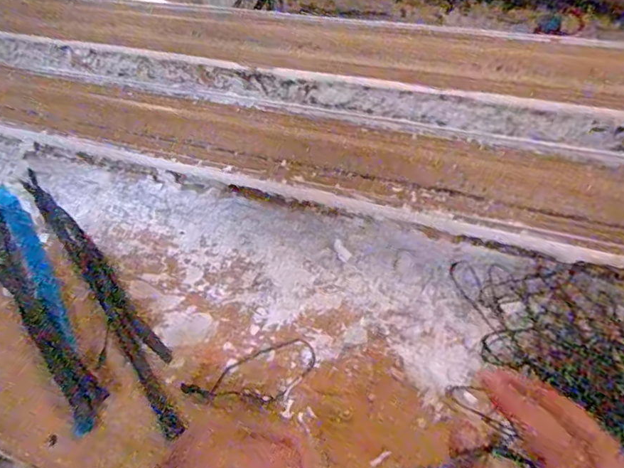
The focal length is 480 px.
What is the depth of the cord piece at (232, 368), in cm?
38.3
